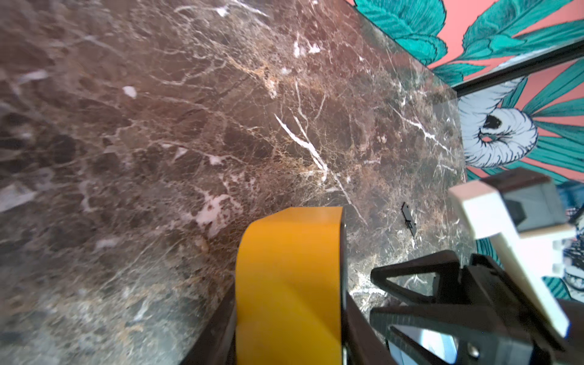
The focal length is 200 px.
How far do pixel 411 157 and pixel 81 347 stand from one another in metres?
0.43

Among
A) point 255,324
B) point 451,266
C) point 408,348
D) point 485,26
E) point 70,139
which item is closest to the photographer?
point 255,324

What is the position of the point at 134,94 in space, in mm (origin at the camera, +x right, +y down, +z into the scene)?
(-91, -46, 123)

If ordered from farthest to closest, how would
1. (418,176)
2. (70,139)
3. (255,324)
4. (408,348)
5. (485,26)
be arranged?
(485,26), (418,176), (408,348), (70,139), (255,324)

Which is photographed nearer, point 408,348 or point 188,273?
point 188,273

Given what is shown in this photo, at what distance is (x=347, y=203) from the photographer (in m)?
0.24

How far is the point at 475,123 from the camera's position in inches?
24.53

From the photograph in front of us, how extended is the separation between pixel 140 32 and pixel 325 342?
0.18 m

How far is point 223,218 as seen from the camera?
0.486 ft

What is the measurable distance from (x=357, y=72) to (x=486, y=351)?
278 millimetres

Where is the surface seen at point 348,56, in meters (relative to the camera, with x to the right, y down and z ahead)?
(0.081, -0.148, 0.268)

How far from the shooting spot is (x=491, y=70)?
571 millimetres

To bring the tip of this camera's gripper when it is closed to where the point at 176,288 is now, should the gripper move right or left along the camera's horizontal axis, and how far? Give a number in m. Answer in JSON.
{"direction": "left", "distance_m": 0.068}

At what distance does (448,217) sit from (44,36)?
60.6 cm

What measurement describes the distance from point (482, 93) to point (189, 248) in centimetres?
85.0

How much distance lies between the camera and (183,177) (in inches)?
5.32

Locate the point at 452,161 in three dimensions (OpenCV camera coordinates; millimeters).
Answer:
(404, -35, 499)

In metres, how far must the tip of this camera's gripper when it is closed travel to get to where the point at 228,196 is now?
0.08

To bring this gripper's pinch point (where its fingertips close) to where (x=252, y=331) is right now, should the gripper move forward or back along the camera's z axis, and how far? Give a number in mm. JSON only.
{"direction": "back", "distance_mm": 22}

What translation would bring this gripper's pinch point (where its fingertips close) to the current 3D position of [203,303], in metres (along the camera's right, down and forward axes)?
(-0.055, 0.027, 0.039)

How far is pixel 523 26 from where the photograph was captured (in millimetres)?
419

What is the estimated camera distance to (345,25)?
0.890 feet

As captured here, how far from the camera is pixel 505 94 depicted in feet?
1.88

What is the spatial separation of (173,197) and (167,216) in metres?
0.01

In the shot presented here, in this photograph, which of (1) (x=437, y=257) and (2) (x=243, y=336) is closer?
(2) (x=243, y=336)

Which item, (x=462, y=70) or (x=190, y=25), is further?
(x=462, y=70)

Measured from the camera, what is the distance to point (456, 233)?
0.47 m
